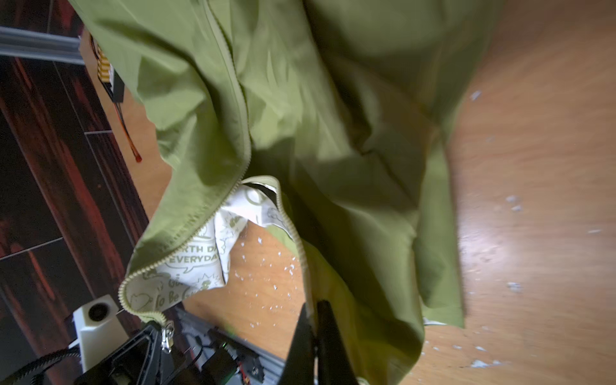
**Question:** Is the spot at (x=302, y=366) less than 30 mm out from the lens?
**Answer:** nope

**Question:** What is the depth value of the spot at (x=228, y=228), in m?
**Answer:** 0.27

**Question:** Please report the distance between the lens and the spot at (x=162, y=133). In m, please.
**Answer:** 0.27

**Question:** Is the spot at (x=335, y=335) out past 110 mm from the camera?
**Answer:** nope

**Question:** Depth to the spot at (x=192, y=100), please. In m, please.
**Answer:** 0.24

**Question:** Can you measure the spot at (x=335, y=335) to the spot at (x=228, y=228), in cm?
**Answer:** 23

